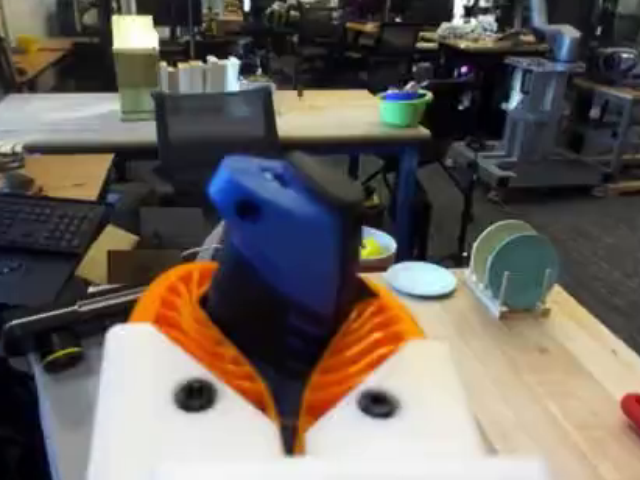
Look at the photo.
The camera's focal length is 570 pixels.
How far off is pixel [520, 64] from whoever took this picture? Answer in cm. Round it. 403 centimeters
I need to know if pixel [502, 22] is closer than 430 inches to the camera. Yes
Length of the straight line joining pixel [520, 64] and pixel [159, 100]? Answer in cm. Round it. 286 centimeters
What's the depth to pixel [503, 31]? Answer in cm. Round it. 459 centimeters
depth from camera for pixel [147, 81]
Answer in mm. 2417 millimeters
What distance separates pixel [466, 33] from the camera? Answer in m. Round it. 4.50 meters
